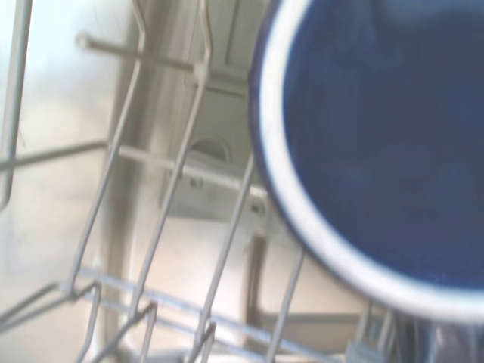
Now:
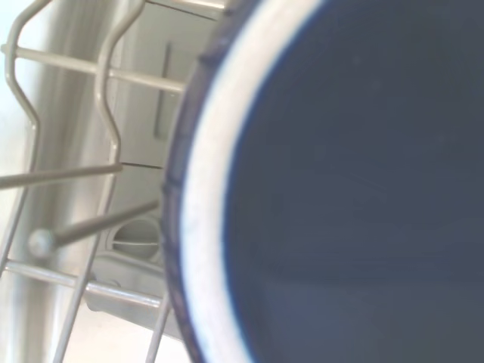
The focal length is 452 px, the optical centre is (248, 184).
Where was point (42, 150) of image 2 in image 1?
[131, 73]
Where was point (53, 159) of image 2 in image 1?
[139, 81]
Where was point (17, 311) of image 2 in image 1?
[104, 212]
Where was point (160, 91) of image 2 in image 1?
[233, 23]
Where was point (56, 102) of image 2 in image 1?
[144, 29]
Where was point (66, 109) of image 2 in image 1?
[152, 36]
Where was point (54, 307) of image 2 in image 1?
[135, 212]
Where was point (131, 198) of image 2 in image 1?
[203, 121]
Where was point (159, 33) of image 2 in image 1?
out of view
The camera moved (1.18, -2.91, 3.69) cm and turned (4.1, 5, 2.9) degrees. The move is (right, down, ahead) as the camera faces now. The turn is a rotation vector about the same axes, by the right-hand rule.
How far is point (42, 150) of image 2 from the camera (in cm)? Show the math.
Same point in image 1: (131, 73)
Lens distortion: small
With the camera's turn undone = (131, 73) rotated by (-4.1, -5, -2.9) degrees = (85, 111)
Shift in x = 85 − 42 = 43 px
Pixels from centre = 85 − 248 = -163 px
Depth = (focal length × move right − pixels from centre × move ahead) / shift = (452 × 1.18 − (-163) × 3.69) / 43 = (533.36 − (-601.47)) / 43 = 1134.83 / 43 = 26.4 cm
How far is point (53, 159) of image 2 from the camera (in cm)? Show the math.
Same point in image 1: (139, 81)
Lens distortion: small
With the camera's turn undone = (139, 81) rotated by (-4.1, -5, -2.9) degrees = (94, 119)
Shift in x = 94 − 53 = 41 px
Pixels from centre = 94 − 248 = -154 px
Depth = (focal length × move right − pixels from centre × move ahead) / shift = (452 × 1.18 − (-154) × 3.69) / 41 = (533.36 − (-568.26)) / 41 = 1101.62 / 41 = 26.9 cm
